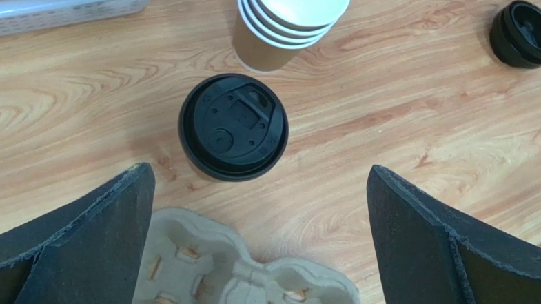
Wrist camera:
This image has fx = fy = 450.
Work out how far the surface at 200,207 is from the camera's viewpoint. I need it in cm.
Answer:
42.8 cm or so.
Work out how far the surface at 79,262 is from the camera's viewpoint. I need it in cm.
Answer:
9.0 cm or so.
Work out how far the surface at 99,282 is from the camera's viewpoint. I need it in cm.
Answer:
10.2 cm or so.
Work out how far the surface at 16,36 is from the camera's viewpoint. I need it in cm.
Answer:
41.5 cm or so.
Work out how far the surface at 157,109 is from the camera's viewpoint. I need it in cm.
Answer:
43.8 cm or so.
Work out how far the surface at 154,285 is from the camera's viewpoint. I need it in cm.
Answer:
40.0 cm or so.
